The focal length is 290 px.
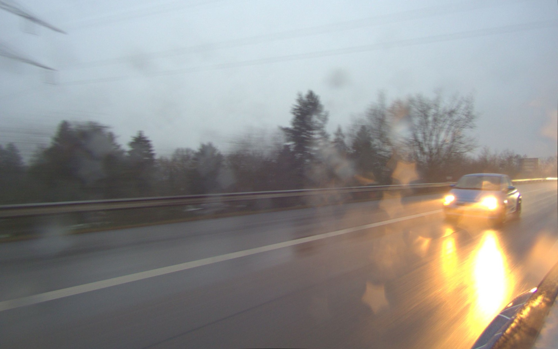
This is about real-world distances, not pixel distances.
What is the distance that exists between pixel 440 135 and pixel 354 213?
97.7 feet

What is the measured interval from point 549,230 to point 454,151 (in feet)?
105

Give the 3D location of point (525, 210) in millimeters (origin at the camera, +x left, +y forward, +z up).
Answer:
(-8814, 10171, -1336)

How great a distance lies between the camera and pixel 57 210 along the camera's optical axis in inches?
281

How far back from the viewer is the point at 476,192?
8.97m

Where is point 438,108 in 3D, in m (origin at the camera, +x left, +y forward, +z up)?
(-21.11, 37.25, 7.79)

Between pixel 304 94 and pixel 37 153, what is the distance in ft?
34.4

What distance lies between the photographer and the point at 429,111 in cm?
3858

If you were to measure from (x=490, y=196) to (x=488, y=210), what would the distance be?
1.46ft

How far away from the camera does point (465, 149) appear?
39065 millimetres

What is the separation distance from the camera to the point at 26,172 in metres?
9.36

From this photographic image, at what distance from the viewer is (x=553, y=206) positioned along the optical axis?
12.5m

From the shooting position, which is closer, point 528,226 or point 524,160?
point 528,226

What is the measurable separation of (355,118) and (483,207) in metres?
29.2

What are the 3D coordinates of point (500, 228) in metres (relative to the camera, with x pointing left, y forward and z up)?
(-6.12, 7.86, -1.49)

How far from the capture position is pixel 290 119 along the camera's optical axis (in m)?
55.2

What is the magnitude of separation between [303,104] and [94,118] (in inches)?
1740

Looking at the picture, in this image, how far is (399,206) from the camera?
40.4ft

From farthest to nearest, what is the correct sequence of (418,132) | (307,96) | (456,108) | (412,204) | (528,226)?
1. (456,108)
2. (418,132)
3. (412,204)
4. (528,226)
5. (307,96)

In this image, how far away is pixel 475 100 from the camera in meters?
35.2

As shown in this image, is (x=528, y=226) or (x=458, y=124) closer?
(x=528, y=226)

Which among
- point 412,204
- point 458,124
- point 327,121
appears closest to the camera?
point 412,204

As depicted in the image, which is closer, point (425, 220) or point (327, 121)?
point (425, 220)
